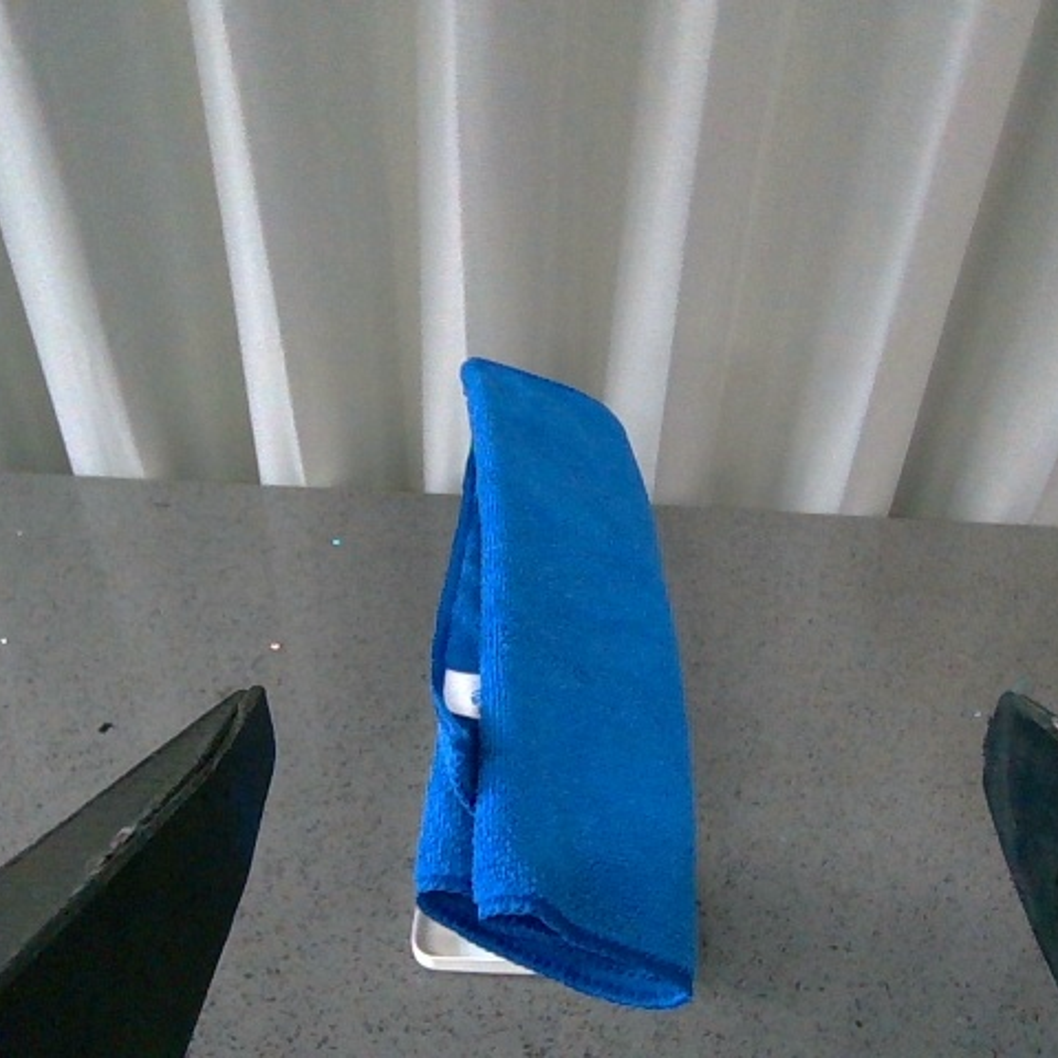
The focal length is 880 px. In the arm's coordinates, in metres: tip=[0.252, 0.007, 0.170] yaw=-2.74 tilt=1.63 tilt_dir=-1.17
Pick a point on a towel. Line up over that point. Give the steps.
Towel: pixel (563, 706)
Where the gripper would land: below the picture
Error right in the picture ≈ 0.003 m
Error up in the picture ≈ 0.173 m
Picture right, in the arm's axes = (cos(yaw), sin(yaw)) = (cos(-2.74), sin(-2.74)) = (-0.920, -0.391)
Picture up, in the arm's axes = (-sin(yaw), cos(yaw)) = (0.391, -0.920)
Move = error right × picture right + error up × picture up = 0.003 × (-0.920, -0.391) + 0.173 × (0.391, -0.920) = (0.065, -0.160) m
Goal = tip + move = (0.252, 0.007) + (0.065, -0.160) = (0.317, -0.153) m
Distance to move = √(0.065² + (-0.160)²) = 0.173 m
Lined up already (within 0.02 m)? 0.173 ≥ 0.02, so no
